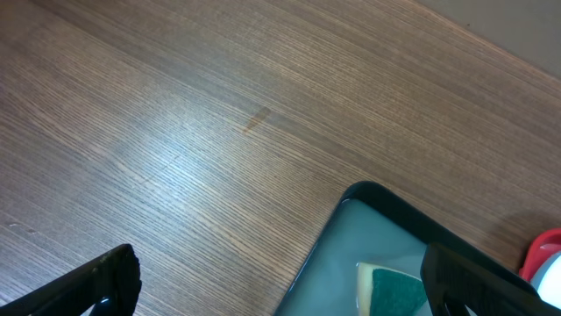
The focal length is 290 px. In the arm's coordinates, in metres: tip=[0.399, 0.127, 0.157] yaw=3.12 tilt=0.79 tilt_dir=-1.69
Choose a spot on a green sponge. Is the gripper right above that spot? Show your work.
Green sponge: pixel (392, 297)
Spot straight below the gripper: (261, 257)
Error right in the image ≈ 0.104 m
Error up in the image ≈ -0.030 m
Image right, in the arm's axes = (cos(yaw), sin(yaw)) = (cos(3.12), sin(3.12)) = (-1.000, 0.022)
Image up, in the arm's axes = (-sin(yaw), cos(yaw)) = (-0.022, -1.000)
Move = error right × image right + error up × image up = 0.104 × (-1.000, 0.022) + (-0.030) × (-0.022, -1.000) = (-0.103, 0.032) m
Target = tip + move = (0.399, 0.127) + (-0.103, 0.032) = (0.296, 0.159) m
Distance to move = √((-0.103)² + 0.032²) = 0.108 m
Lined up (within 0.02 m)? 0.108 ≥ 0.02, so no
